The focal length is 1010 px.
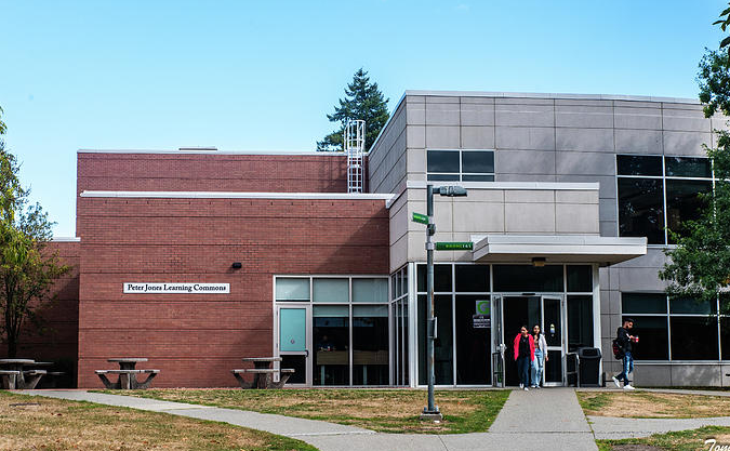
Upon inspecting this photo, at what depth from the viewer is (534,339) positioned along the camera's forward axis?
24974 millimetres

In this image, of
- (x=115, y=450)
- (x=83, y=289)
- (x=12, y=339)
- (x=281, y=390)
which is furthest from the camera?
(x=12, y=339)

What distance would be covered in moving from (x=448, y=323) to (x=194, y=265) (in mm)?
7906

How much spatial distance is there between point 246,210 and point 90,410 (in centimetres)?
1174

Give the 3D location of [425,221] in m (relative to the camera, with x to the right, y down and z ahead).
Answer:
(1.00, -0.07, 16.65)

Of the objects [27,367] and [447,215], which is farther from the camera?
[27,367]

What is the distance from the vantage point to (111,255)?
28966 mm

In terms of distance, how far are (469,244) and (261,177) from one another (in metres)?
18.7

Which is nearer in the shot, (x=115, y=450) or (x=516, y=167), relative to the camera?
(x=115, y=450)

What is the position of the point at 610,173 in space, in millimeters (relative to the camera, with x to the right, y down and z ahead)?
(7508, -1588, 31050)

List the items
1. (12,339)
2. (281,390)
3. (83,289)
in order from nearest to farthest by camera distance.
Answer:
(281,390) → (83,289) → (12,339)

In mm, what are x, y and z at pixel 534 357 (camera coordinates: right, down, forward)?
(4161, 3234, 24831)

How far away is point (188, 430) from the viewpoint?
48.3ft

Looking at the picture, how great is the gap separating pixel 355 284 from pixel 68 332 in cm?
1204

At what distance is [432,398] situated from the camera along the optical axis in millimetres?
16136

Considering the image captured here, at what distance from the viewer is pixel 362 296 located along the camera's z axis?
29.3 m

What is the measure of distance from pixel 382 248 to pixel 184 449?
1726cm

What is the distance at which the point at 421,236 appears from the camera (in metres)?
25.8

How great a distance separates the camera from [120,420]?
53.7ft

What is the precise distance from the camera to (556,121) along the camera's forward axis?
30.9 meters

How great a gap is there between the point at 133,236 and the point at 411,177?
843 cm

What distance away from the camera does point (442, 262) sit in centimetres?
2583
